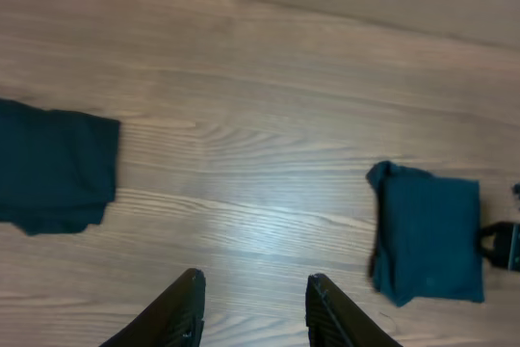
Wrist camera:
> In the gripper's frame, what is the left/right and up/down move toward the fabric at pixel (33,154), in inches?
left by 11.8; down by 3.4
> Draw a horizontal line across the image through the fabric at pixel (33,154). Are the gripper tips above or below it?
below
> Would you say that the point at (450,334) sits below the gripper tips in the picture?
yes
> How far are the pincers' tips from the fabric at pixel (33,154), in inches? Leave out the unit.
17.3
